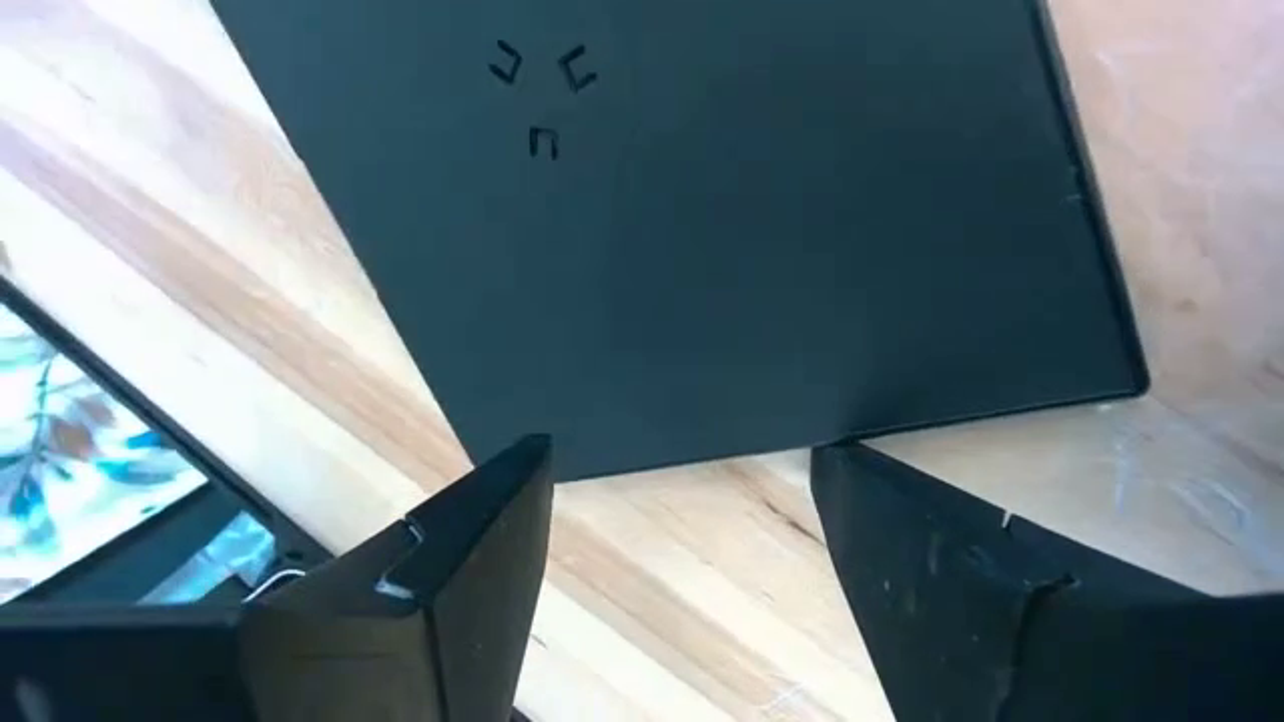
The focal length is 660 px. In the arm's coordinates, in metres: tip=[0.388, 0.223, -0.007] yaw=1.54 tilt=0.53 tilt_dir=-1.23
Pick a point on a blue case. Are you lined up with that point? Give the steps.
Blue case: pixel (83, 454)
Spot straight below the gripper: (711, 462)
Gap right in the image: about -0.219 m
Gap up in the image: about -0.071 m
Image right, in the arm's axes = (cos(yaw), sin(yaw)) = (cos(1.54), sin(1.54)) = (0.031, 1.000)
Image up, in the arm's axes = (-sin(yaw), cos(yaw)) = (-1.000, 0.031)
Move = gap right * image right + gap up * image up = -0.219 * (0.031, 1.000) + (-0.071) * (-1.000, 0.031) = (0.064, -0.221) m
Target = tip + move = (0.388, 0.223) + (0.064, -0.221) = (0.452, 0.002) m
Distance to move = sqrt(0.064^2 + (-0.221)^2) = 0.230 m
Lined up (within 0.02 m)? 0.230 >= 0.02, so no
